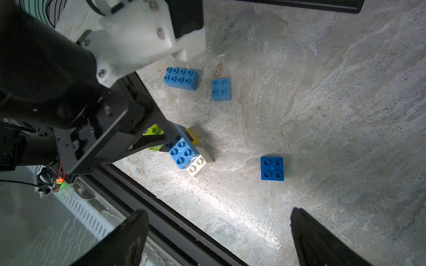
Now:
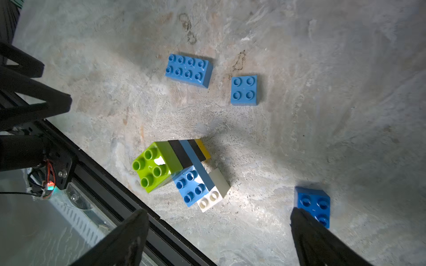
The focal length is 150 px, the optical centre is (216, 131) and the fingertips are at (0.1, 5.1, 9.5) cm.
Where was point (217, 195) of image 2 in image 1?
[202, 161]
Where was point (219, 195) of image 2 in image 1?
[204, 161]
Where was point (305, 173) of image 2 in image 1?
[267, 145]
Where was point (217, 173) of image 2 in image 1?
[203, 151]
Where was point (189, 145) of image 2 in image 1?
[181, 129]
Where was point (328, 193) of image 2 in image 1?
[284, 157]
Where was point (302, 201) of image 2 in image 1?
[263, 162]
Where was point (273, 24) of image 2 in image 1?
[240, 45]
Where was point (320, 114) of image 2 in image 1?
[274, 102]
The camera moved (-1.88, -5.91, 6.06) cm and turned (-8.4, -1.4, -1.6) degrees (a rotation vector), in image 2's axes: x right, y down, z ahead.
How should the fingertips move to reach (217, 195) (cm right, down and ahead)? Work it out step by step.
In image 1: (202, 161)
Lens distortion: small
With the camera's turn undone = (202, 161) rotated by (8.4, 1.4, 1.6) degrees = (205, 138)
Shift in y = 138 - 195 = -57 px
Pixels from centre = 138 - 131 = 7 px
Depth = (focal length * move down - pixels from centre * move ahead) / shift = (150 * (-5.91) - 7 * 6.06) / (-57) = (-886.5 - 42.42) / (-57) = -928.92 / (-57) = 16.3 cm
Right of the camera: about 0.1 cm
Down from the camera: about 6.5 cm
From the fingertips = (right, down, depth) - fingertips = (0.1, 6.5, 16.3) - (0.1, 5.1, 9.5) = (0.0, 1.4, 6.8) cm
Is that point where the fingertips would close? no
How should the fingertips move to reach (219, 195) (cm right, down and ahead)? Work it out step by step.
In image 1: (204, 161)
Lens distortion: small
With the camera's turn undone = (204, 161) rotated by (8.4, 1.4, 1.6) degrees = (207, 138)
Shift in y = 138 - 195 = -57 px
Pixels from centre = 138 - 131 = 7 px
Depth = (focal length * move down - pixels from centre * move ahead) / shift = (150 * (-5.91) - 7 * 6.06) / (-57) = (-886.5 - 42.42) / (-57) = -928.92 / (-57) = 16.3 cm
Right of the camera: about 0.4 cm
Down from the camera: about 6.5 cm
From the fingertips = (right, down, depth) - fingertips = (0.4, 6.5, 16.3) - (0.1, 5.1, 9.5) = (0.3, 1.4, 6.8) cm
Is that point where the fingertips would close? no
